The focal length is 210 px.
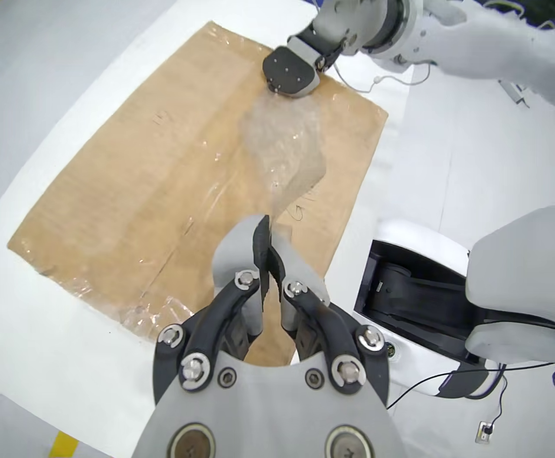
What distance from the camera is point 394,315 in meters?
0.771

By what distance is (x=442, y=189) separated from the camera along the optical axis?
4.396 feet

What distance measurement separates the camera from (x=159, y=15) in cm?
45.7

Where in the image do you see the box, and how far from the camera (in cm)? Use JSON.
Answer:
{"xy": [130, 174], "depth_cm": 17.0}

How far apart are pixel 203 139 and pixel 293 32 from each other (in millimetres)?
505

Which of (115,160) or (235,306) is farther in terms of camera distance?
(115,160)

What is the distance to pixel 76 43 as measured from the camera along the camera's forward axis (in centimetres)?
40.9

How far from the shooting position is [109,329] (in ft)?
0.898

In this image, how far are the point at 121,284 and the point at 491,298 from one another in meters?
0.520

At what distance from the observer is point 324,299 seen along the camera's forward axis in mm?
88

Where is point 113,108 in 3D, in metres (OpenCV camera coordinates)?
(-0.286, -0.228, 0.361)

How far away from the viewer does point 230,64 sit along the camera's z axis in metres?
0.216

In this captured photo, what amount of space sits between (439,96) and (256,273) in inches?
92.44

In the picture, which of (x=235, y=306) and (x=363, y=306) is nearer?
(x=235, y=306)

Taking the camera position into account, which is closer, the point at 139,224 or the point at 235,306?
the point at 235,306

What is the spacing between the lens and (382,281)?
0.829m

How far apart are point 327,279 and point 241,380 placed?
0.295m

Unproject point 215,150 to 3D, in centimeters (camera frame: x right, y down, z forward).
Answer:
(-4.9, -7.5, 18.8)
